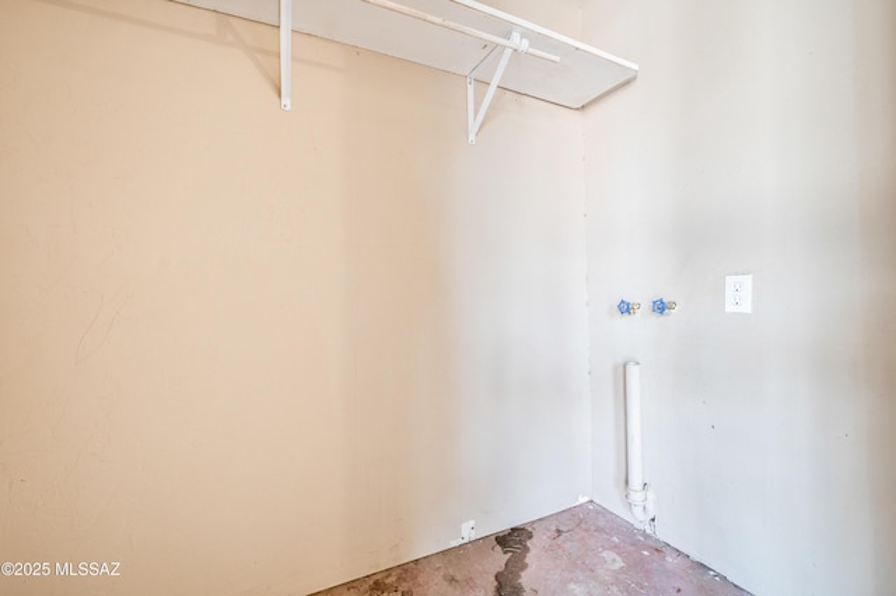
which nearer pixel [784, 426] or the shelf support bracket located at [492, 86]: pixel [784, 426]
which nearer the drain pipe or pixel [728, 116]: pixel [728, 116]
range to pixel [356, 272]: 3.9 ft
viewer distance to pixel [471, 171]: 4.4 ft
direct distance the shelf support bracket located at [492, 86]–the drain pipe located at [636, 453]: 3.8 ft
